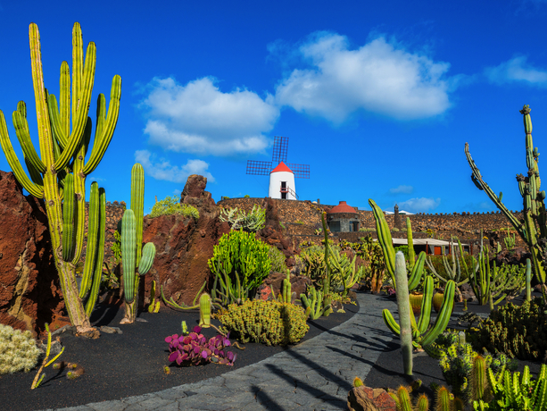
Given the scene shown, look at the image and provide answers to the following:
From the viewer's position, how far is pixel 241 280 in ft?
29.0

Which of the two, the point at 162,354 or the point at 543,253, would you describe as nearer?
the point at 543,253

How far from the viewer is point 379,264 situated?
1396 centimetres

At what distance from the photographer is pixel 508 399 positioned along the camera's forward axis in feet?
6.71

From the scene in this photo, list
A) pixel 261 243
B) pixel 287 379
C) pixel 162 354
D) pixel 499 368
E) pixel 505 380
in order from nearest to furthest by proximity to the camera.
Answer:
1. pixel 505 380
2. pixel 499 368
3. pixel 287 379
4. pixel 162 354
5. pixel 261 243

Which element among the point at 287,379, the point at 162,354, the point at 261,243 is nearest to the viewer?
the point at 287,379

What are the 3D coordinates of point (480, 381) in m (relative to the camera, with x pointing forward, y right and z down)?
(2.57, 1.43, 1.21)

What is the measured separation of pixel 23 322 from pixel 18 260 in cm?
84

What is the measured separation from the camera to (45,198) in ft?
18.3

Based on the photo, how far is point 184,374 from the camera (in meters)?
4.44

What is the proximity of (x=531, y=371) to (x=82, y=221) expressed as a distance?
6.11 metres

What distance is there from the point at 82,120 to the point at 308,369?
465cm

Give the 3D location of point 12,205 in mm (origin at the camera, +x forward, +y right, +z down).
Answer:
(5296, -3480, 7)

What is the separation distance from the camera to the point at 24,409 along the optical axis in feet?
11.1

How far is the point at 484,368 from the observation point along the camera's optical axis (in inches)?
101

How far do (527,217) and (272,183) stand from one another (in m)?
42.9

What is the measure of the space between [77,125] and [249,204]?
3224 centimetres

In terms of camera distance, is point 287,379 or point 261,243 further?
point 261,243

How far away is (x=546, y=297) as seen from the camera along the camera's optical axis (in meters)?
4.18

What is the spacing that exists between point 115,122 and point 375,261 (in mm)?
10589

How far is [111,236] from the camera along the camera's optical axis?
22.0 metres

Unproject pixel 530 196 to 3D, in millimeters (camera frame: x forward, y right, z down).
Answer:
(4158, 2884, -104)

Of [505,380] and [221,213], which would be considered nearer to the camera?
[505,380]
